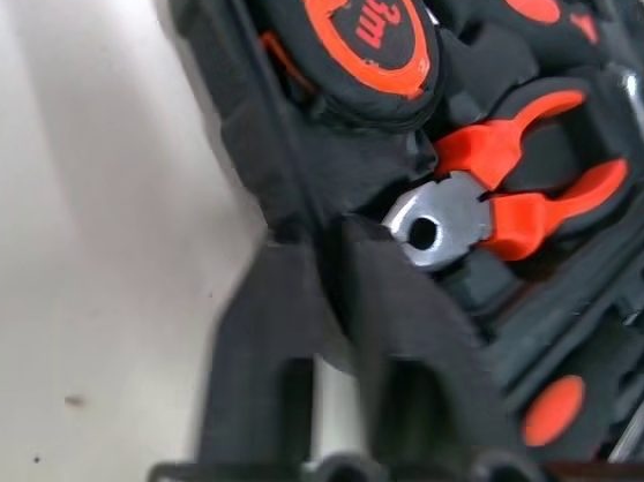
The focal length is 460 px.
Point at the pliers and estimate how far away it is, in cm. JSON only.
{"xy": [449, 216], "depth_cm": 11.5}
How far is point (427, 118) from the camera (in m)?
0.12
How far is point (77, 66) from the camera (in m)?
0.11
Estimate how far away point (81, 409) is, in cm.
9.2
